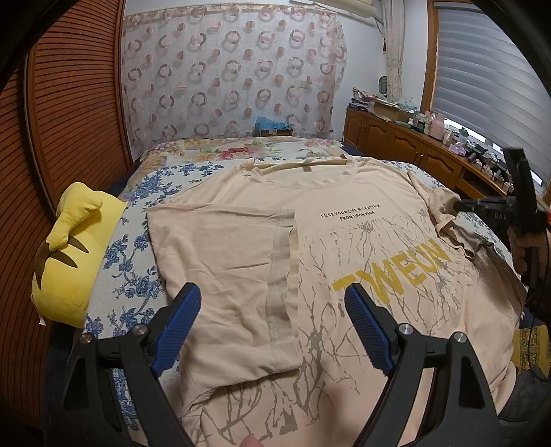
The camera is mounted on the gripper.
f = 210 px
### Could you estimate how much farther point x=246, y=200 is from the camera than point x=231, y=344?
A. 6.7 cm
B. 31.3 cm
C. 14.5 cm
C

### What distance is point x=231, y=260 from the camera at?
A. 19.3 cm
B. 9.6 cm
A

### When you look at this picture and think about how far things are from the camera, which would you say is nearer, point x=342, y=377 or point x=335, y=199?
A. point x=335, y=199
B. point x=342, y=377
B

